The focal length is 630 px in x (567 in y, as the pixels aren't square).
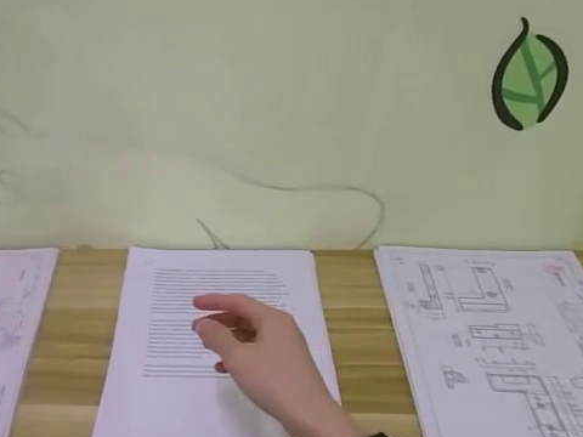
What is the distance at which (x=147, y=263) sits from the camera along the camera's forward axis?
2.325 ft

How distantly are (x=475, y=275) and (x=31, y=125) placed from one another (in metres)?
0.51

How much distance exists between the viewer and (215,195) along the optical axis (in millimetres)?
702

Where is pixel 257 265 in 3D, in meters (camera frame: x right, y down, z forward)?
(-0.040, 0.061, 0.724)

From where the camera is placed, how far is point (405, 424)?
1.893 feet

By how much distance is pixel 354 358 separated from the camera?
2.323ft

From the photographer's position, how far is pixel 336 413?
0.42 meters

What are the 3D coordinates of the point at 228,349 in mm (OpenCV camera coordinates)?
(-45, 105, 450)

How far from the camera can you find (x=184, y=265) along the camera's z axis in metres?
0.71

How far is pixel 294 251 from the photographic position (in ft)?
2.48

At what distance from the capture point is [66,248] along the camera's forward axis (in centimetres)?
72.7

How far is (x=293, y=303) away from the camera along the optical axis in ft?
2.23

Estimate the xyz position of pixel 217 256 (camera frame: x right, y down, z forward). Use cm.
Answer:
(-8.7, 5.0, 73.5)
